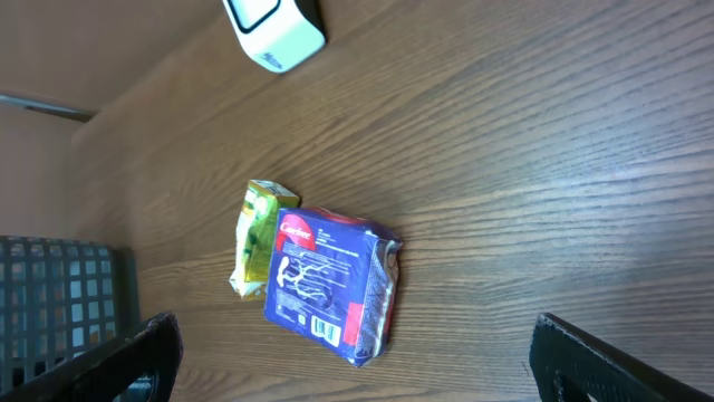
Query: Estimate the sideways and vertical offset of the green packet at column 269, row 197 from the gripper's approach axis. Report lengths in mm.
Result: left: 96 millimeters, down: 95 millimeters
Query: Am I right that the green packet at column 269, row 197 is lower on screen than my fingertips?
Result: no
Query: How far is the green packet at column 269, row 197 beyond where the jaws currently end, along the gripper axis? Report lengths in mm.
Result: 298 millimeters
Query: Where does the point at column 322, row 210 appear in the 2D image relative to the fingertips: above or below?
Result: above
